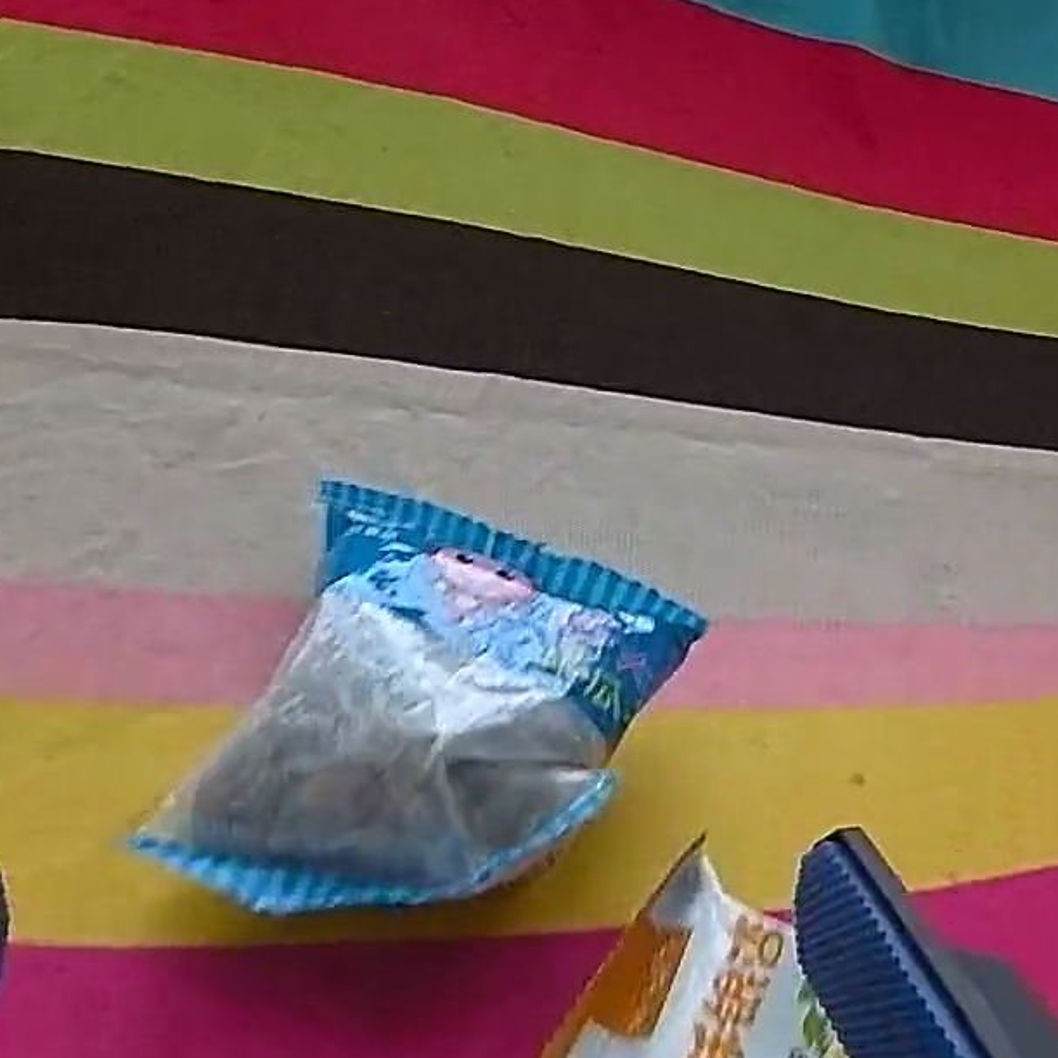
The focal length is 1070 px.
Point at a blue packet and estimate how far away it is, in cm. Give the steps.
Location: (421, 729)
Edges: (283, 660), (588, 820)
Apparent size = √((588 - 283)² + (820 - 660)²) = 344 px
Actual size ≈ 5.5 cm
Distance = focal length · actual size / apparent size = 1070 · 5.5 / 344 = 17.1 cm
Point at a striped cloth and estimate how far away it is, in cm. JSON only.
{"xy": [231, 245], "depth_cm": 24.3}
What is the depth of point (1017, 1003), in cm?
7.7
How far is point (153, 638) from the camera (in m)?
0.20
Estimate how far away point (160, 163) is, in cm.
24.2
